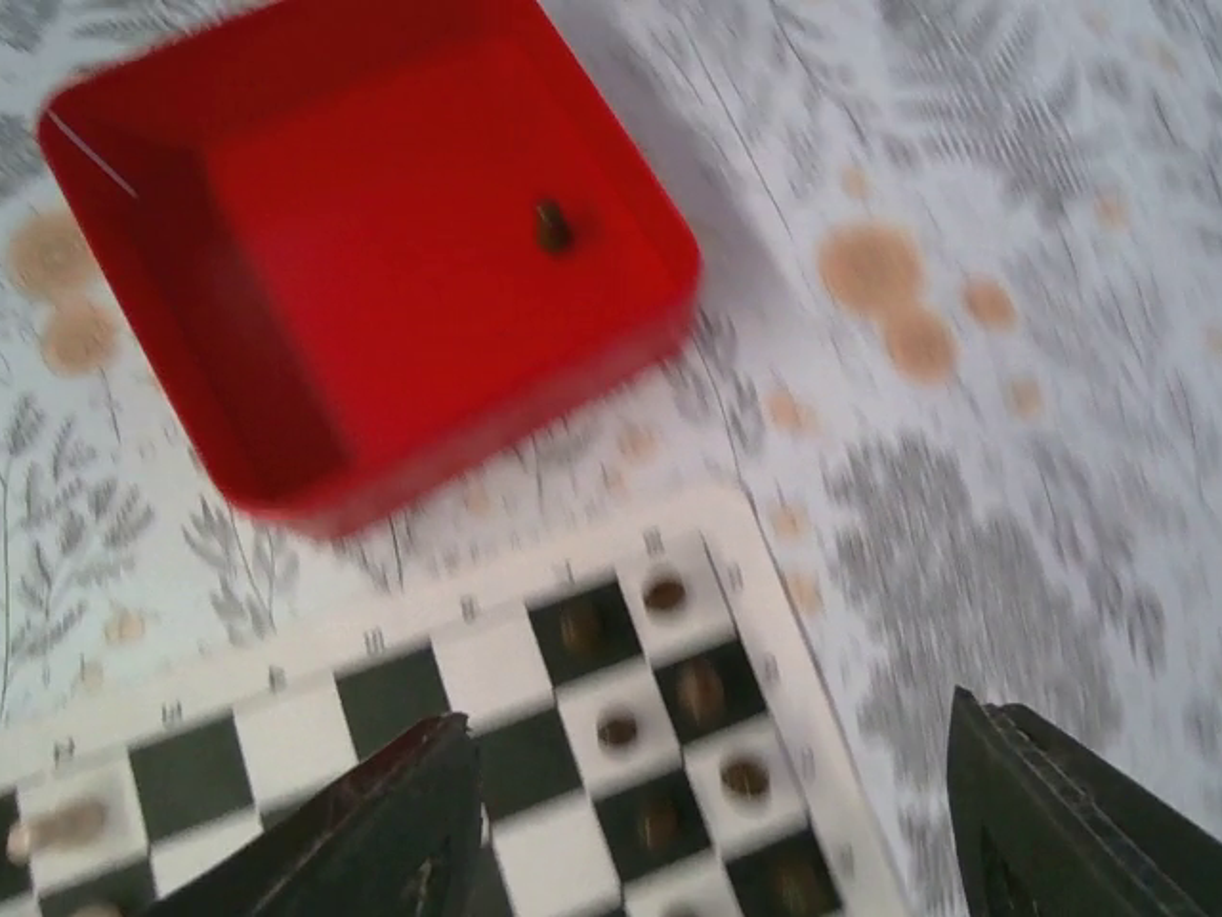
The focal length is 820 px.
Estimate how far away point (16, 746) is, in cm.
28.9
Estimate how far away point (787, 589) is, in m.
0.327
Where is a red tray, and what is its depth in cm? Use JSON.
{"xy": [316, 163], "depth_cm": 35.3}
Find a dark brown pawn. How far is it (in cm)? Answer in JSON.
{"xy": [697, 679], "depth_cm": 31.4}
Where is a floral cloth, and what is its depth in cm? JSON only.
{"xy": [1096, 400], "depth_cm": 35.8}
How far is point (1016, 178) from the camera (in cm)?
38.3
